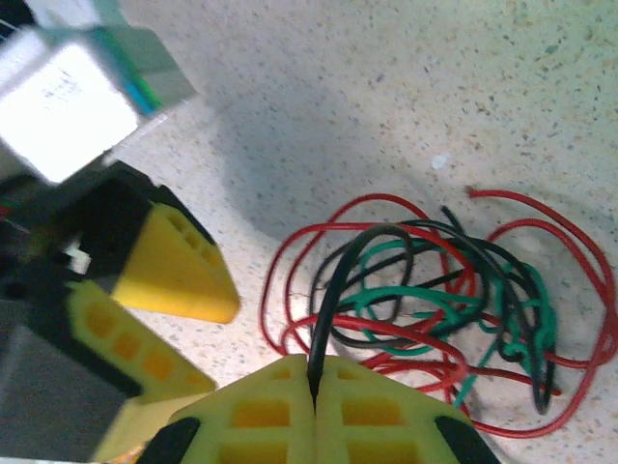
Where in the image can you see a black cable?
[325, 309]

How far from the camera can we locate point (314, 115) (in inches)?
9.48

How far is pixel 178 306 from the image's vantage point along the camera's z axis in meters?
0.18

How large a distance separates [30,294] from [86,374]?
0.03m

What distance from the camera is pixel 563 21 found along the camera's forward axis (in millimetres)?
176

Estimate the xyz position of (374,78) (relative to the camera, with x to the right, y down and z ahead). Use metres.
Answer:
(0.038, -0.093, 0.222)

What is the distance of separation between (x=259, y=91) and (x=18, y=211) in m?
0.18

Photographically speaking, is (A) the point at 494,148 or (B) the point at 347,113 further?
(B) the point at 347,113

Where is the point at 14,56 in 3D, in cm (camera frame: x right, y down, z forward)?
(-7.2, -4.4, 9.1)

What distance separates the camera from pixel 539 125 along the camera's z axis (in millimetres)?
176

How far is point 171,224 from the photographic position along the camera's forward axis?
172 millimetres

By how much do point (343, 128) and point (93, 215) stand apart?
0.14 metres

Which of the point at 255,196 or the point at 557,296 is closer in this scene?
the point at 557,296

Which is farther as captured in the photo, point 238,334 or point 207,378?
point 238,334

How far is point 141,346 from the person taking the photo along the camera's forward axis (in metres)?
0.12

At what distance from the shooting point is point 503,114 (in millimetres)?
185

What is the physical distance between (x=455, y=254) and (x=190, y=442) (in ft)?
0.46

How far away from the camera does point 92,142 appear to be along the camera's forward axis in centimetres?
10.2
